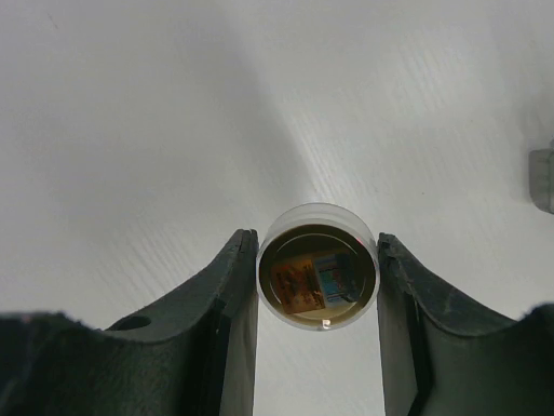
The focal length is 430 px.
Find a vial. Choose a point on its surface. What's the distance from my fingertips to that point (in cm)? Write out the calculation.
Where the fingertips would meet: at (319, 243), depth ≈ 14.9 cm
Vial: at (318, 264), depth ≈ 13.1 cm
Ahead = object depth - fingertip depth = 13.1 - 14.9 = -1.8 cm
Right of the fingertips ≈ 0.0 cm
Down from the fingertips ≈ 0.4 cm
Straight-line distance = √(ahead² + right² + down²) = √((-1.8)² + 0.0² + 0.4²) = 1.8 cm
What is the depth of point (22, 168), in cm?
21.4
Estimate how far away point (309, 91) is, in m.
0.234
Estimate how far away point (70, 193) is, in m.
0.221
